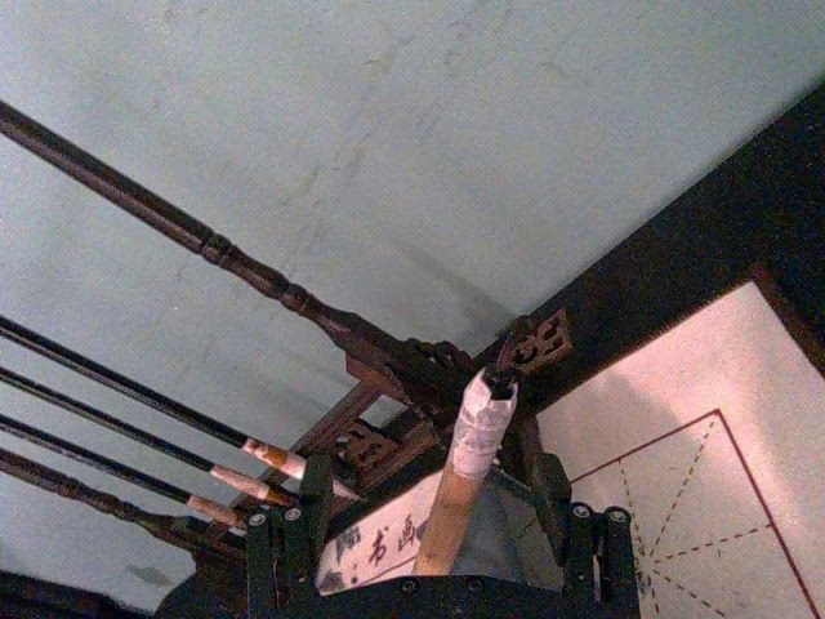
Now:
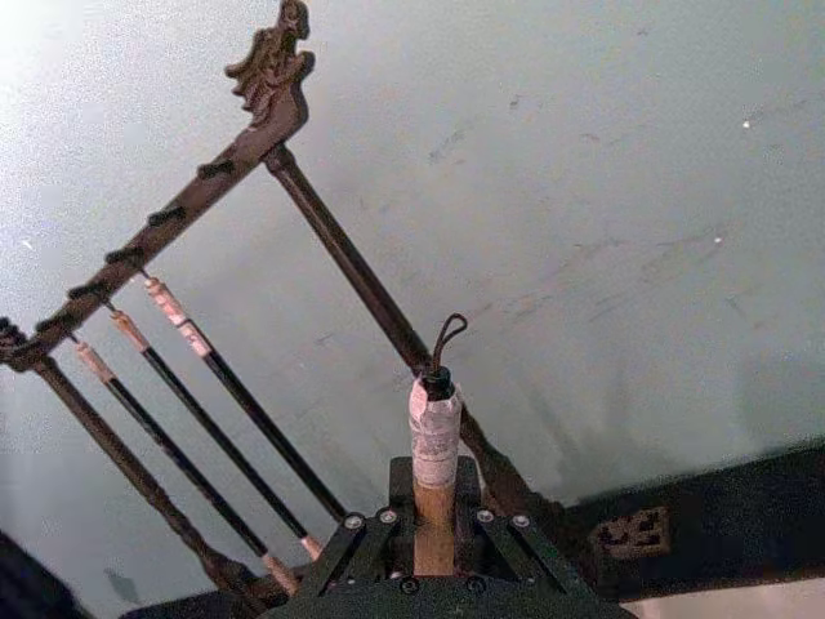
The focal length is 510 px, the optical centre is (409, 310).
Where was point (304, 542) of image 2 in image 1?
[214, 473]
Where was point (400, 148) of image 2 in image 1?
[131, 21]
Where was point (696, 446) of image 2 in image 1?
[580, 237]
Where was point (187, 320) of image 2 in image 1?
out of view
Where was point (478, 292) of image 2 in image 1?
[298, 157]
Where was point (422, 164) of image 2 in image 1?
[164, 31]
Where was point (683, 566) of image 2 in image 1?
[586, 355]
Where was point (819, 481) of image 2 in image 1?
[691, 223]
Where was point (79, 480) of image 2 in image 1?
[49, 501]
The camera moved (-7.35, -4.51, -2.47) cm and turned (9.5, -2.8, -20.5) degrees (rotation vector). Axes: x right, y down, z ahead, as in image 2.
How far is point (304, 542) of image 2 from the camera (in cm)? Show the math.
Match in image 1: (214, 473)
Lens distortion: small
Corrected for the turn = (214, 473) rotated by (-9.5, 2.8, 20.5) degrees = (170, 486)
Disparity in x = 170 − 304 = -134 px
Pixels from centre = 170 − 409 = -239 px
Depth = (focal length × move right − pixels from centre × move ahead) ÷ disparity = (510 × (-7.35) − (-239) × (-2.47)) ÷ (-134) = (-3748.5 − 590.33) ÷ (-134) = -4338.83 ÷ (-134) = 32.4 cm
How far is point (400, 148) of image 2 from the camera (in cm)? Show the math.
Match in image 1: (131, 21)
Lens distortion: small
Corrected for the turn = (131, 21) rotated by (-9.5, 2.8, 20.5) degrees = (275, 62)
Disparity in x = 275 − 400 = -125 px
Pixels from centre = 275 − 409 = -134 px
Depth = (focal length × move right − pixels from centre × move ahead) ÷ disparity = (510 × (-7.35) − (-134) × (-2.47)) ÷ (-125) = (-3748.5 − 330.98) ÷ (-125) = -4079.48 ÷ (-125) = 32.6 cm
